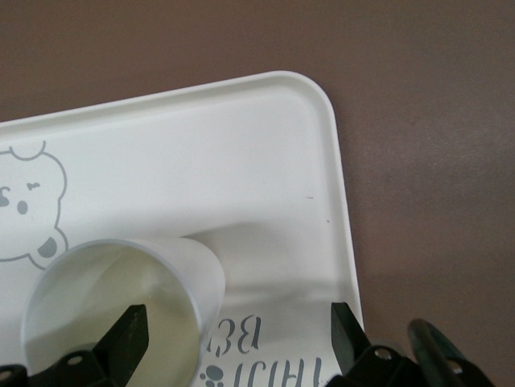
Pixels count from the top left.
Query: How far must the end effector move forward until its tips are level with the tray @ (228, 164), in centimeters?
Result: about 4.8 centimeters
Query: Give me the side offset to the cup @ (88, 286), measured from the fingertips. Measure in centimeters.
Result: left 8.2 centimeters
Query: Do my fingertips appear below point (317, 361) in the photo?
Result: no
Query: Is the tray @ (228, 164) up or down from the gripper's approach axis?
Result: up
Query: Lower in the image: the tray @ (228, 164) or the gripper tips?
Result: the gripper tips
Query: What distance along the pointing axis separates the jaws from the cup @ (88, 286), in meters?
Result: about 0.007 meters
